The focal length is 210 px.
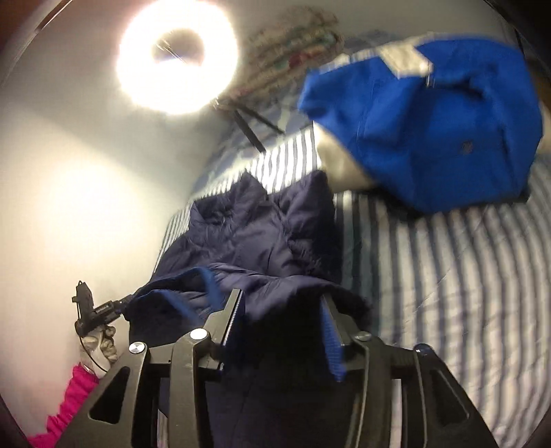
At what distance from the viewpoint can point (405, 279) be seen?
0.573 feet

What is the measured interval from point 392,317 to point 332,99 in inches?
9.88

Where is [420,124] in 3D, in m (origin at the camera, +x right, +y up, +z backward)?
(0.127, 0.099, -0.138)

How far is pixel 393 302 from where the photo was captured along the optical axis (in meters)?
0.17

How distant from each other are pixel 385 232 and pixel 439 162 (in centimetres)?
10.0

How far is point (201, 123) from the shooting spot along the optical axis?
2.792ft

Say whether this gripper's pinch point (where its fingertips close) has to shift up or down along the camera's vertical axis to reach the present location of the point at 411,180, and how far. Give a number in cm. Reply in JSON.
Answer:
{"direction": "up", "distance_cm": 8.4}

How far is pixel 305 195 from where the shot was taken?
0.19 m

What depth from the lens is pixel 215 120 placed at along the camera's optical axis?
36.24 inches

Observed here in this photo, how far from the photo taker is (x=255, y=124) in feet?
2.21

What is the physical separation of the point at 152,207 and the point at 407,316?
29.62 inches

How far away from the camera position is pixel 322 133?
223 millimetres

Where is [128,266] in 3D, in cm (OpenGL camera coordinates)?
(-47.0, -9.7, -54.3)

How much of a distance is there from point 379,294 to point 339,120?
0.19m

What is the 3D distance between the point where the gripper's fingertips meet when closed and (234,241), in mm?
229

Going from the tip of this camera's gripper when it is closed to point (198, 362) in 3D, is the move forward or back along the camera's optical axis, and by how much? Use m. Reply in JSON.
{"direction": "back", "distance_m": 0.066}

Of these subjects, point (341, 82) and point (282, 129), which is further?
point (282, 129)

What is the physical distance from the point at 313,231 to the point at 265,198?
0.592 feet

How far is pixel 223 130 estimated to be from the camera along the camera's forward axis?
946 mm

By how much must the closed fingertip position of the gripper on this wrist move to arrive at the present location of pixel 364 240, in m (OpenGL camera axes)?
(0.096, 0.031, -0.096)

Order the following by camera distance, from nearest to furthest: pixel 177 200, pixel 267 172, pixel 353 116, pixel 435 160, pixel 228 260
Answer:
1. pixel 435 160
2. pixel 353 116
3. pixel 228 260
4. pixel 267 172
5. pixel 177 200

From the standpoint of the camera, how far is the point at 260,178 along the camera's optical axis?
1.483 feet

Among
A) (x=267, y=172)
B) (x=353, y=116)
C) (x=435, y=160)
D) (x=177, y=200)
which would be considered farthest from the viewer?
(x=177, y=200)

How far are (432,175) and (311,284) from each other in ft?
0.46

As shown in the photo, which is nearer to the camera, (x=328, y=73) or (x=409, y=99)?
(x=409, y=99)

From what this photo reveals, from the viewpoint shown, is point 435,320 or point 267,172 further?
point 267,172

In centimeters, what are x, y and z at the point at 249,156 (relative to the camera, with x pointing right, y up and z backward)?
(-7.7, 21.7, -55.6)
